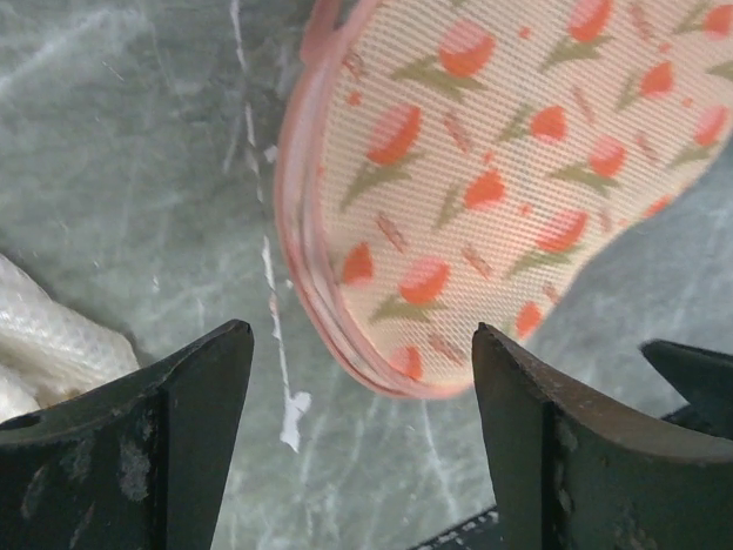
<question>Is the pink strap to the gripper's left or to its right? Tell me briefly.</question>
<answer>Left, as far as I can tell.</answer>
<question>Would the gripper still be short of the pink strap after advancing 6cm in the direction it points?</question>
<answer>Yes.</answer>
